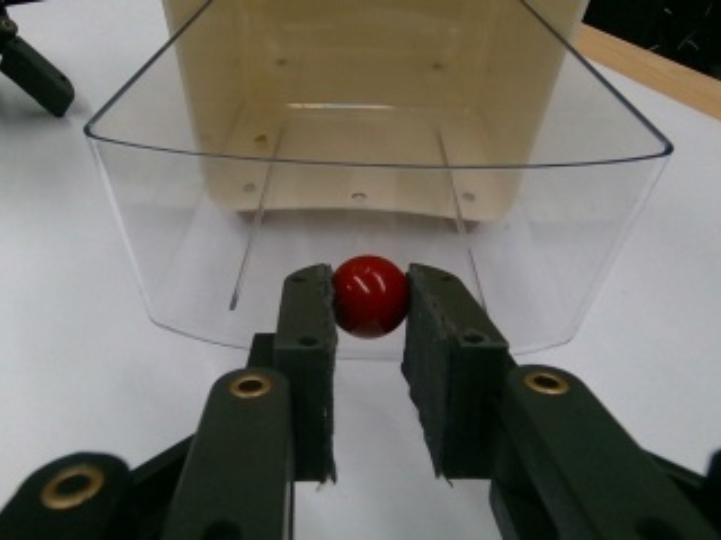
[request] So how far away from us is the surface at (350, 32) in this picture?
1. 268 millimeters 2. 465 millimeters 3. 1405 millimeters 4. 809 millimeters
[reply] 1.
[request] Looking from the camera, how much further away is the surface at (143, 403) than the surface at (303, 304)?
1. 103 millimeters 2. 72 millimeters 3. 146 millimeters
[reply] 2.
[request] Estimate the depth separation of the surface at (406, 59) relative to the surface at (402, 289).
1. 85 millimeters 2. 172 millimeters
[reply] 2.
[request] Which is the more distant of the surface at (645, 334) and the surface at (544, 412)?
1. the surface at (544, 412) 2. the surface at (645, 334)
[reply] 2.
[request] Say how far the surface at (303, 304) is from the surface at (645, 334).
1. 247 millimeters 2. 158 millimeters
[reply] 2.
